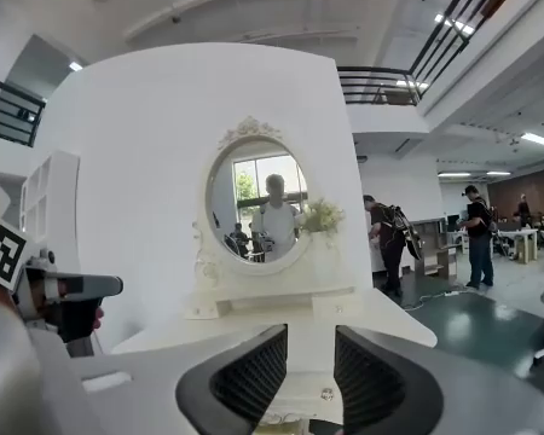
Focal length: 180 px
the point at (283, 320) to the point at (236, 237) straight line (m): 0.454
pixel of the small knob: (327, 393)
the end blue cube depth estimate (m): Not found.
